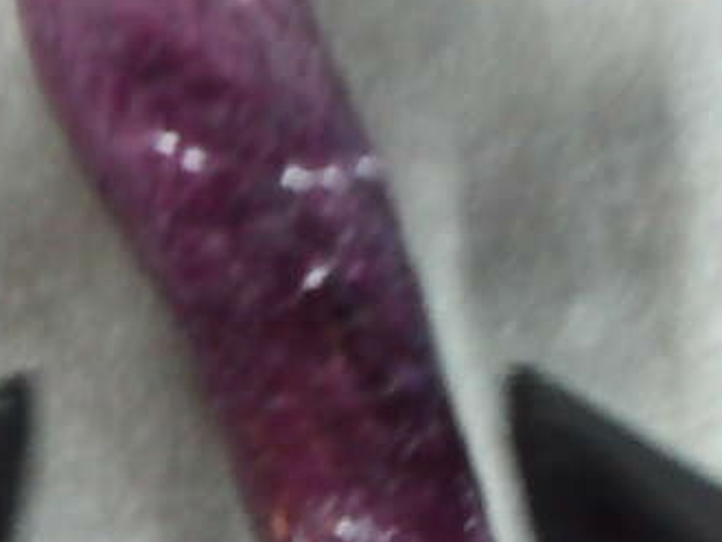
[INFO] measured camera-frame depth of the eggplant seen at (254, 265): 13.0 centimeters
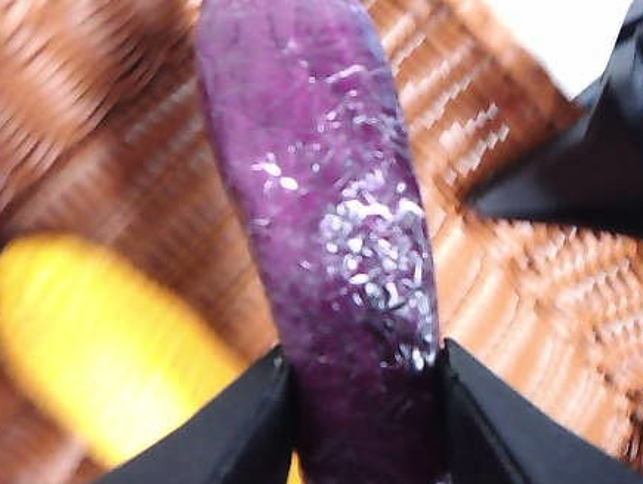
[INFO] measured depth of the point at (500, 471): 9.1 centimeters
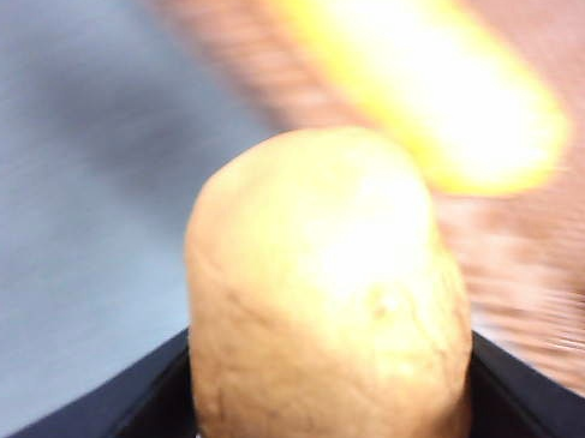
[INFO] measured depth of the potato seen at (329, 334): 8.3 centimeters
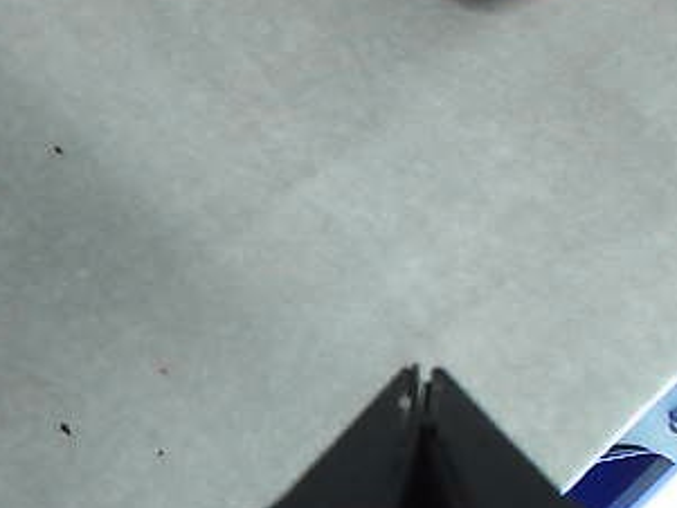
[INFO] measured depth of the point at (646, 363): 45.7 centimeters
